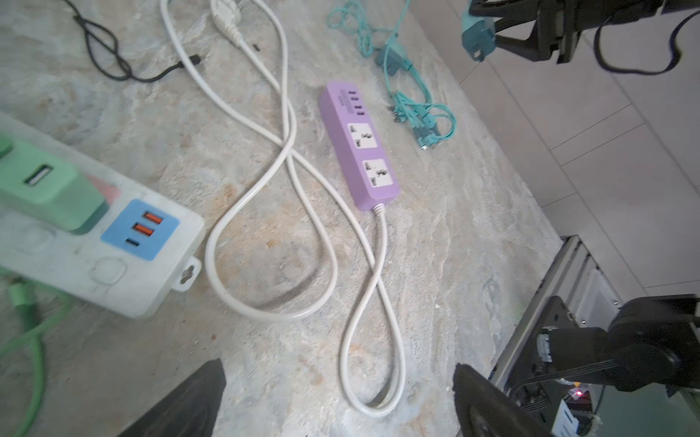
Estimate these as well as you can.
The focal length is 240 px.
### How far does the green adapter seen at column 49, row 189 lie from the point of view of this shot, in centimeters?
I'd estimate 12 cm.

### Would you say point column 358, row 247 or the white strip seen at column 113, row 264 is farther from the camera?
Point column 358, row 247, by depth.

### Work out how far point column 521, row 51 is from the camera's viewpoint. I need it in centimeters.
30 cm, roughly.

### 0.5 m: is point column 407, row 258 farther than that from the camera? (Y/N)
N

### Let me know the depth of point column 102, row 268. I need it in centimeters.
It's about 16 cm away.

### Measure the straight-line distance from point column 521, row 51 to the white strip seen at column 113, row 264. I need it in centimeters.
approx 45 cm

